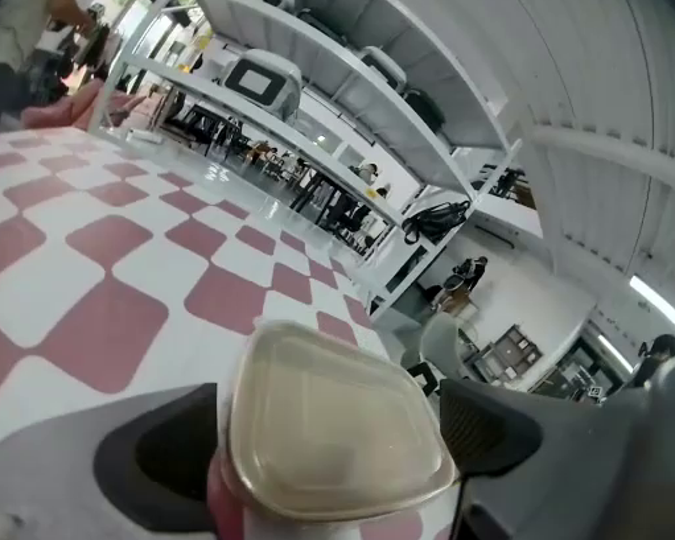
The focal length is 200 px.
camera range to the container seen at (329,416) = 0.15 metres
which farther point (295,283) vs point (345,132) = Point (345,132)
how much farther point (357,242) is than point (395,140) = 2.59 metres
